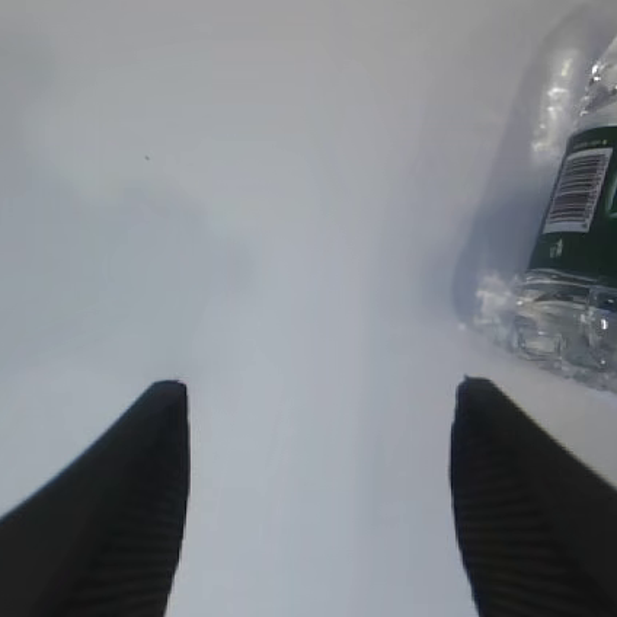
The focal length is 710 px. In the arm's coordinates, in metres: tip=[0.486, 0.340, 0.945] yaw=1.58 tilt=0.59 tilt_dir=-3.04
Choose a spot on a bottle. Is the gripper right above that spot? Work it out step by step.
Bottle: pixel (614, 288)
Going straight down, the gripper lands at: (338, 414)
Error right in the picture ≈ 0.090 m
Error up in the picture ≈ 0.041 m
Picture right, in the arm's axes = (cos(yaw), sin(yaw)) = (cos(1.58), sin(1.58)) = (-0.009, 1.000)
Picture up, in the arm's axes = (-sin(yaw), cos(yaw)) = (-1.000, -0.009)
Move = error right × picture right + error up × picture up = 0.090 × (-0.009, 1.000) + 0.041 × (-1.000, -0.009) = (-0.042, 0.090) m
New position = tip + move = (0.486, 0.340) + (-0.042, 0.090) = (0.444, 0.430) m
Distance to move = √((-0.042)² + 0.090²) = 0.099 m
Lined up (within 0.02 m)? 0.099 ≥ 0.02, so no
